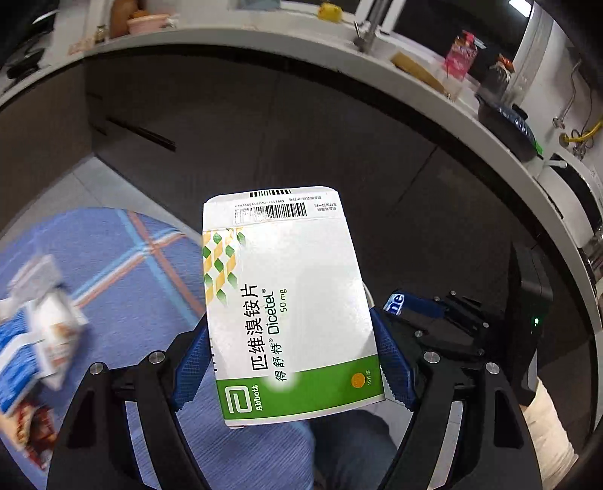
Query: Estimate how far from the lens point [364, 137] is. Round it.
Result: approx. 39 centimetres
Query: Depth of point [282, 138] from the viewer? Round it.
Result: approx. 47 centimetres
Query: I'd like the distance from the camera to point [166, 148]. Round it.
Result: approx. 67 centimetres
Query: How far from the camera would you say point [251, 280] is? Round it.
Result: approx. 10 centimetres
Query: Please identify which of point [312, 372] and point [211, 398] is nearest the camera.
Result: point [312, 372]
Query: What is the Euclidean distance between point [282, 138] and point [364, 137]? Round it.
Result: approx. 18 centimetres
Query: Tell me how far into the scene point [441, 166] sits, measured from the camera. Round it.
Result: approx. 35 centimetres
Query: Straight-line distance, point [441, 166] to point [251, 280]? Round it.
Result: approx. 42 centimetres
